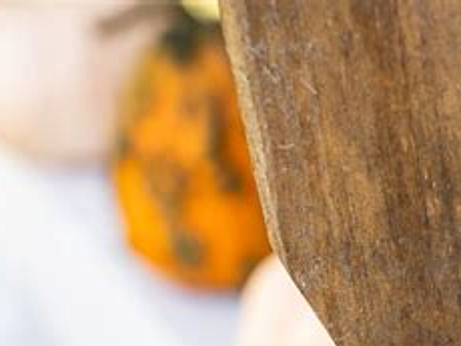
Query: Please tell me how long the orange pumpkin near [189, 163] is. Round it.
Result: 0.2 metres
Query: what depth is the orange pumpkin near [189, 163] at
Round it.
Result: 1.4 metres
